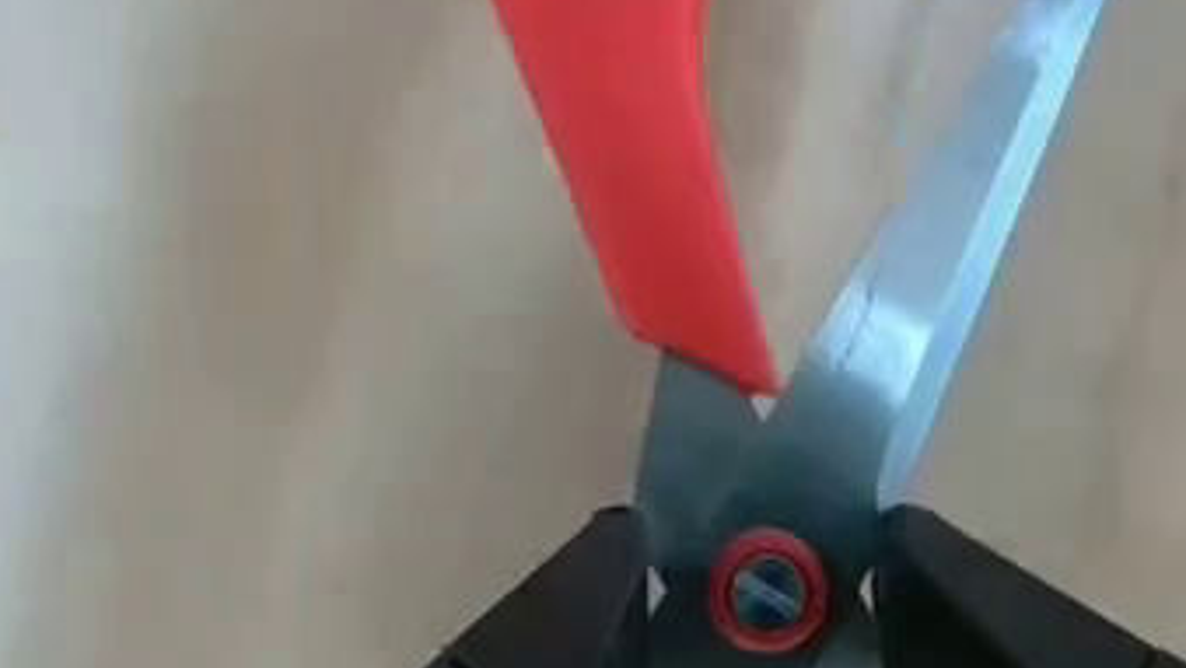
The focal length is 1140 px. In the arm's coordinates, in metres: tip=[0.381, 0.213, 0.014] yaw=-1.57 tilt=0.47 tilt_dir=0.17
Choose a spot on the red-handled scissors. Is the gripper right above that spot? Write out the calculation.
Red-handled scissors: at (764, 491)
Where the gripper would land: (784, 573)
Offset right in the image: about -0.001 m
Offset up in the image: about 0.008 m
Image right, in the arm's axes = (cos(yaw), sin(yaw)) = (cos(-1.57), sin(-1.57)) = (0.001, -1.000)
Image up, in the arm's axes = (-sin(yaw), cos(yaw)) = (1.000, 0.001)
Move = offset right * image right + offset up * image up = -0.001 * (0.001, -1.000) + 0.008 * (1.000, 0.001) = (0.008, 0.001) m
Target = tip + move = (0.381, 0.213) + (0.008, 0.001) = (0.389, 0.214) m
Distance to move = sqrt(0.008^2 + 0.001^2) = 0.008 m
Lined up (within 0.02 m)? 0.008 < 0.02, so yes
